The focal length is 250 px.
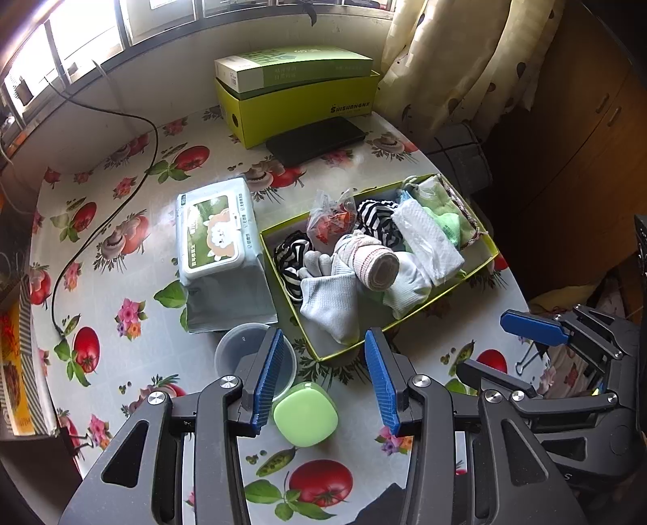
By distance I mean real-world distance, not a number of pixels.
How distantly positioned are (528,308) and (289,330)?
368mm

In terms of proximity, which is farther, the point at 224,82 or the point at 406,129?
the point at 406,129

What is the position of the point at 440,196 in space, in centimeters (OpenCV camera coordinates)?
(16.7, -10.6, 31.2)

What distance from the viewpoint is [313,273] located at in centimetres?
24.4

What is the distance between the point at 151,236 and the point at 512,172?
1.083 m

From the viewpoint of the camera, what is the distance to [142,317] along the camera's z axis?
9.86 inches

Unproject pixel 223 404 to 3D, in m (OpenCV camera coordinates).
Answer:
(-0.032, 0.043, 0.068)

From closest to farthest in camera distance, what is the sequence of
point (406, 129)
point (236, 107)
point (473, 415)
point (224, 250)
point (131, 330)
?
point (473, 415), point (224, 250), point (131, 330), point (236, 107), point (406, 129)

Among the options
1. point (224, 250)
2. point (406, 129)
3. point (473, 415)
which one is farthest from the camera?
point (406, 129)

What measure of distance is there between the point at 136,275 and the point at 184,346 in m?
0.127

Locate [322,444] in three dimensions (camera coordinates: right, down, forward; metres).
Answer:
(0.000, 0.183, 0.217)

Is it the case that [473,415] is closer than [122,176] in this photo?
Yes

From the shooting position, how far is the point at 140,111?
1.043ft

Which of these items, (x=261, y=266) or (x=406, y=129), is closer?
(x=261, y=266)

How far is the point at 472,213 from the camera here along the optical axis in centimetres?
30.4

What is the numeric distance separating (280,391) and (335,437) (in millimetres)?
97

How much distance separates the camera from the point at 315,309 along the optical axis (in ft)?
0.739

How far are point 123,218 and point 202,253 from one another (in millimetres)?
235

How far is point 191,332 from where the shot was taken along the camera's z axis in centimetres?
22.7

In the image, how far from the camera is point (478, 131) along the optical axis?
66.2 cm

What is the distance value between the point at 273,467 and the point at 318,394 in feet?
0.396

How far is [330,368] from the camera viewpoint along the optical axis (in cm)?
25.1

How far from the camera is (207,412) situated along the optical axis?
0.063 metres
